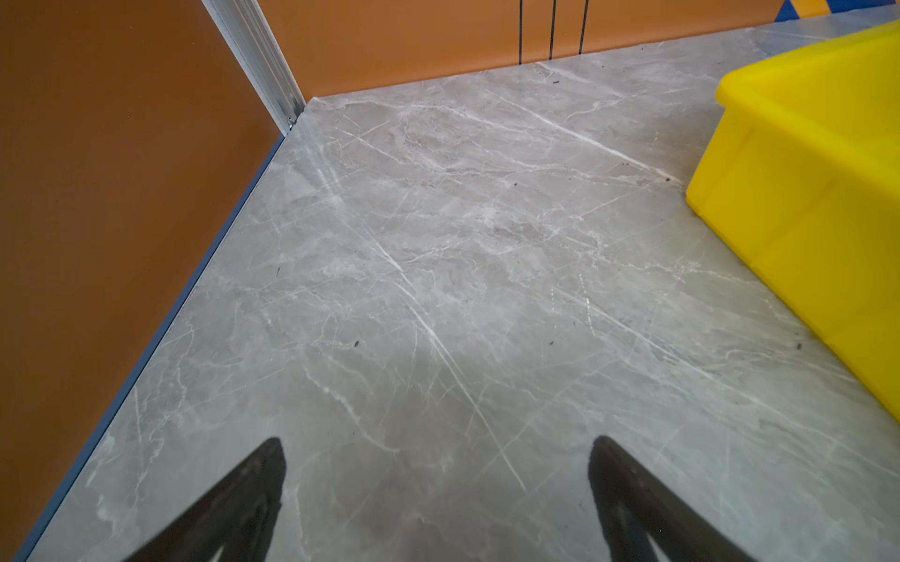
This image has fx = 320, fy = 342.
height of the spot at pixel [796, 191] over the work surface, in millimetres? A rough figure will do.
53

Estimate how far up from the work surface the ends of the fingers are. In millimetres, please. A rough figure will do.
75

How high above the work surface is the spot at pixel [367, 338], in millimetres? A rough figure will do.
0

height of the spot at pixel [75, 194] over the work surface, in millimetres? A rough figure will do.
74

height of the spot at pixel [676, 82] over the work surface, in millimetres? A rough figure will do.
0

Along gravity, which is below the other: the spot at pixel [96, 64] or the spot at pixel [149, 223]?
spot at pixel [149, 223]

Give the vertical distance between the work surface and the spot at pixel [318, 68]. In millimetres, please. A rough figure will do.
26

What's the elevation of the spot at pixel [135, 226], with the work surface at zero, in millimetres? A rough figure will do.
30

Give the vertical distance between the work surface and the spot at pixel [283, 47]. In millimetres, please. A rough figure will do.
55

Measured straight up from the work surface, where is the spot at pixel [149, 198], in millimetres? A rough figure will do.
36

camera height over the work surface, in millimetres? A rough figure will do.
179

